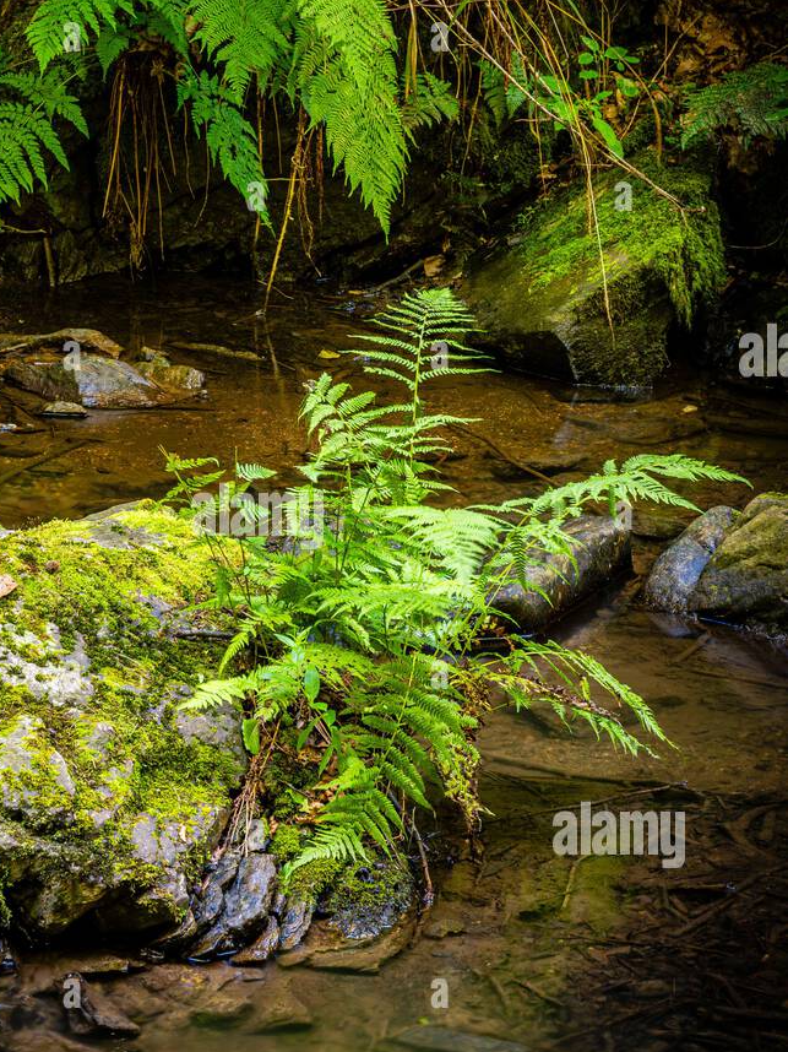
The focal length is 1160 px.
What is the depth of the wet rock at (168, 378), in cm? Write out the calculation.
Edge pixels: (137, 358), (207, 391)
Real span ≈ 38.5 cm
Span in pixels = √((207 − 137)² + (391 − 358)²) = 77 px
Distance from the camera = focal length × real span ÷ span in pixels = 1160 × 38.5 ÷ 77 = 580.0 cm
